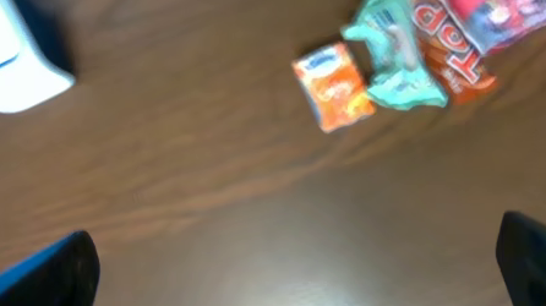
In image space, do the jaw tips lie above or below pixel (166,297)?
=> Above.
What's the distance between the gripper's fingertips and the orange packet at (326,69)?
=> 292 mm.
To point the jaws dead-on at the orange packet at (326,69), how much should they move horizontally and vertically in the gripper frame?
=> 37 mm to the right, then 51 mm down.
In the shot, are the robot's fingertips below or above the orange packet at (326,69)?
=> Below.
